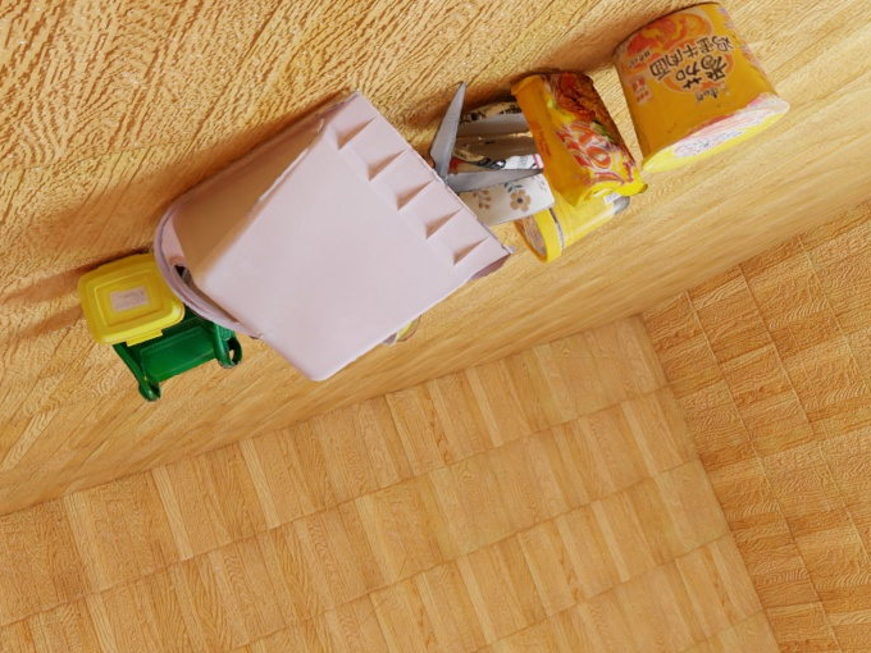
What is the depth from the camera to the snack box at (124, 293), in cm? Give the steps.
Opposite edges: (90, 333), (180, 300)
True size parallel to the image plane ≈ 9.3 cm
Apparent size = √((180 - 90)² + (333 - 300)²) = 96 px
Focal length ≈ 1180 px
Depth = focal length · true size / apparent size = 1180 · 9.3 / 96 = 114.3 cm
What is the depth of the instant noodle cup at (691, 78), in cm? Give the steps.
Opposite edges: (641, 161), (788, 103)
True size parallel to the image plane ≈ 14.1 cm
Apparent size = √((788 - 641)² + (161 - 103)²) = 158 px
Depth = focal length · true size / apparent size = 1180 · 14.1 / 158 = 105.3 cm
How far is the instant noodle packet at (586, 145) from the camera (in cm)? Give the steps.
Opposite edges: (552, 71), (603, 197)
True size parallel to the image plane ≈ 12.1 cm
Apparent size = √((603 - 552)² + (197 - 71)²) = 136 px
Depth = focal length · true size / apparent size = 1180 · 12.1 / 136 = 105.0 cm
